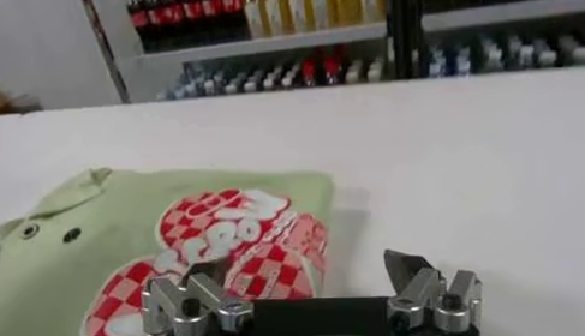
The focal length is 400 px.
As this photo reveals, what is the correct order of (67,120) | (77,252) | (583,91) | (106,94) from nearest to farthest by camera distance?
1. (77,252)
2. (583,91)
3. (67,120)
4. (106,94)

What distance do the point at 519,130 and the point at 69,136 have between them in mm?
598

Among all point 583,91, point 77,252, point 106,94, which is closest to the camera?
point 77,252

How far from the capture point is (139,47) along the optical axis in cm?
145.9

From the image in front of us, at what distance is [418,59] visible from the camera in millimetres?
1157

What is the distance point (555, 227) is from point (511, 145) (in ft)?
0.368

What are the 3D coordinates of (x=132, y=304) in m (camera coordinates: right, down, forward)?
(-0.105, 0.090, 0.261)

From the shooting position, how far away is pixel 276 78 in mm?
1428

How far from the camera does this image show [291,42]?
126.4 cm

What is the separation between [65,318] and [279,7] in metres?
1.160

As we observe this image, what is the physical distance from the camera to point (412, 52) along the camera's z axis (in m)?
1.117

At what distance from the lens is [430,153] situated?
37.5 cm

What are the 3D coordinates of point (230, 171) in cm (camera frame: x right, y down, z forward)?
(-5.9, 0.3, 38.1)

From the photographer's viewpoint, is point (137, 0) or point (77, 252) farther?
point (137, 0)

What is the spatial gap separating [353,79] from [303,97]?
79.1cm

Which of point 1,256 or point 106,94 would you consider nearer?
point 1,256

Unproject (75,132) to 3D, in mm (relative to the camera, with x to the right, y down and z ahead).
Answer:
(-332, -54, 613)

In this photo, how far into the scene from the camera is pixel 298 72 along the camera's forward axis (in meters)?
1.443

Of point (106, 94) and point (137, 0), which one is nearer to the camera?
point (137, 0)

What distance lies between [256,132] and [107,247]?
22.8 cm

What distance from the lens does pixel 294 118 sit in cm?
49.6

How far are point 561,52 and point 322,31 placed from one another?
2.275 ft

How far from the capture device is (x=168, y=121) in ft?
1.875
